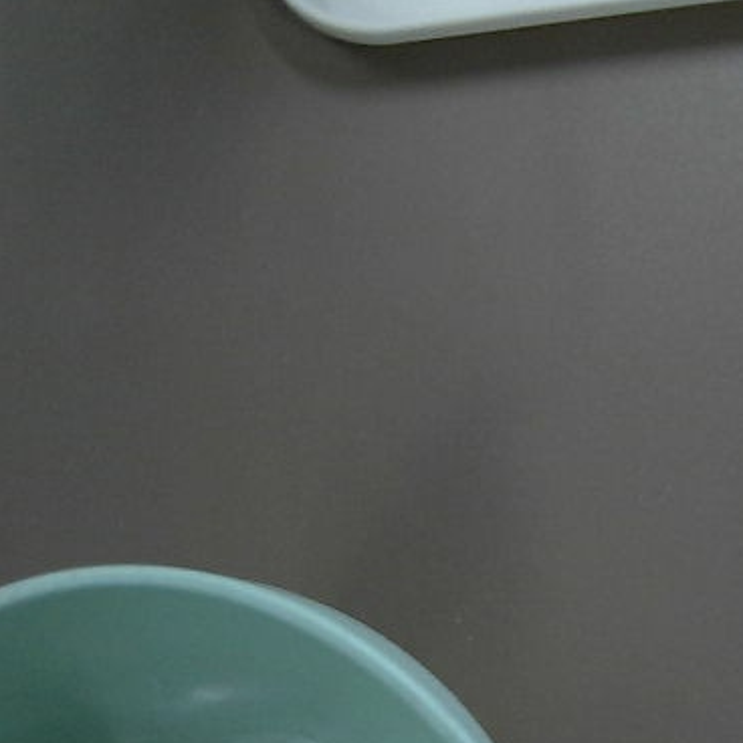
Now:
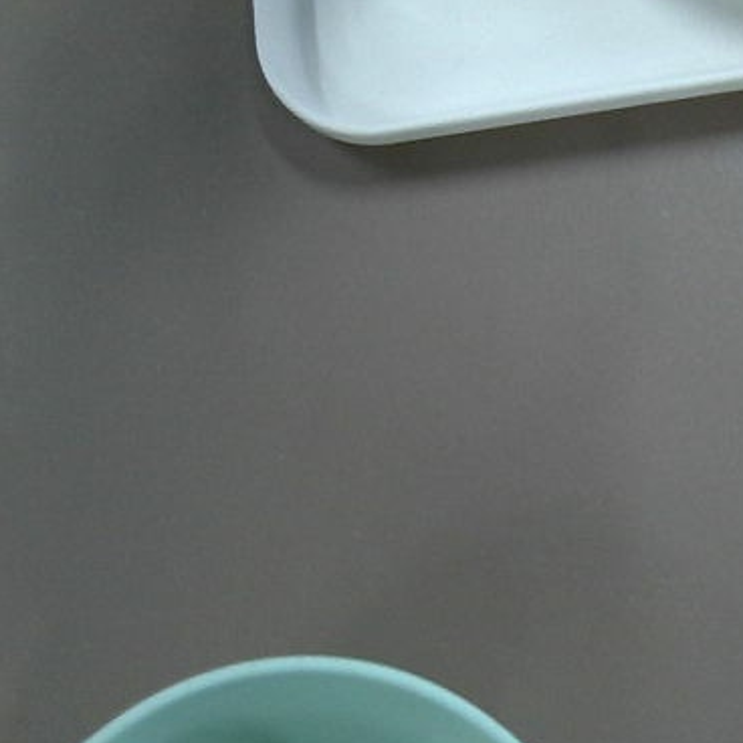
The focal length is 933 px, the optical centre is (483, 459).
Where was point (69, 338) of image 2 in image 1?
[62, 240]
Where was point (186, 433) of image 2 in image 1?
[185, 337]
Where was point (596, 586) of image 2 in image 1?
[600, 489]
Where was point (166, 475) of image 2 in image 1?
[165, 379]
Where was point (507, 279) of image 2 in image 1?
[511, 185]
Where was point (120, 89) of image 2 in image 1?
out of view
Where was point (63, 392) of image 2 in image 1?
[57, 296]
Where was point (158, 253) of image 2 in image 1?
[154, 155]
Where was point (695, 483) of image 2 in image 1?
[698, 388]
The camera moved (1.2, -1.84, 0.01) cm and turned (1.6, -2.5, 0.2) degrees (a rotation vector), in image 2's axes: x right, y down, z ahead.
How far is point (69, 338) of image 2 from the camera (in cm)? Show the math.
Same point in image 1: (62, 240)
Lens distortion: small
With the camera's turn undone = (62, 240) rotated by (-1.6, 2.5, -0.2) degrees = (112, 272)
Shift in y = 272 − 338 = -66 px
Pixels from centre = 272 − 459 = -187 px
Depth = (focal length × move down − pixels from centre × move ahead) ÷ shift = (933 × (-1.84) − (-187) × 0.01) ÷ (-66) = (-1716.72 − (-1.87)) ÷ (-66) = -1714.85 ÷ (-66) = 26.0 cm
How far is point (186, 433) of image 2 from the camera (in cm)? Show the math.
Same point in image 1: (185, 337)
Lens distortion: small
With the camera's turn undone = (185, 337) rotated by (-1.6, 2.5, -0.2) degrees = (230, 366)
Shift in y = 366 − 433 = -67 px
Pixels from centre = 366 − 459 = -93 px
Depth = (focal length × move down − pixels from centre × move ahead) ÷ shift = (933 × (-1.84) − (-93) × 0.01) ÷ (-67) = (-1716.72 − (-0.93)) ÷ (-67) = -1715.79 ÷ (-67) = 25.6 cm
